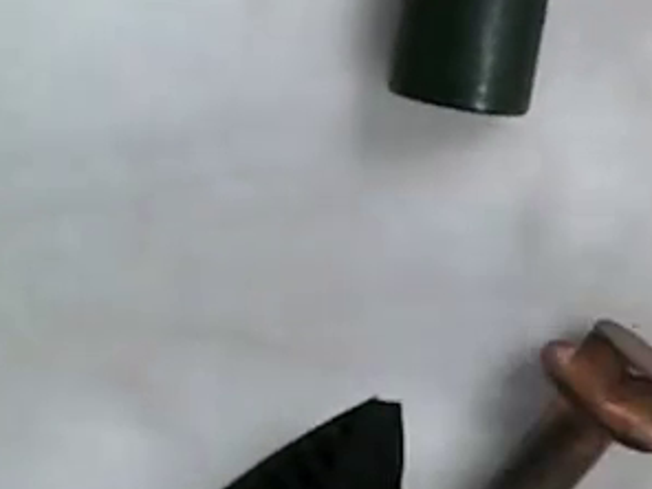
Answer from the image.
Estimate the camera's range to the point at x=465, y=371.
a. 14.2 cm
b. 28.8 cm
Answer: a
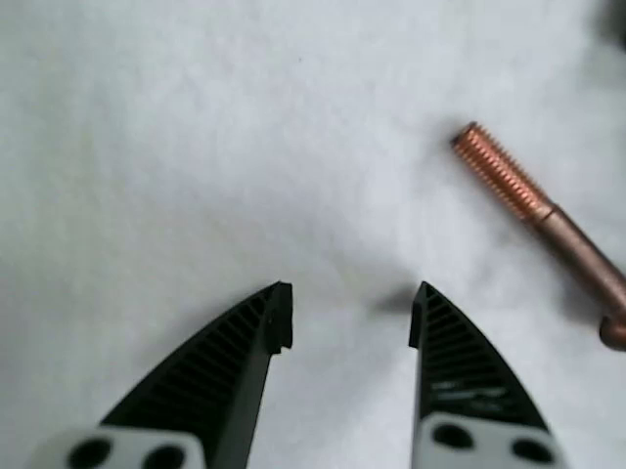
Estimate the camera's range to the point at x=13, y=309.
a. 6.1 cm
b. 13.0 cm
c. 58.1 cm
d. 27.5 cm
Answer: b
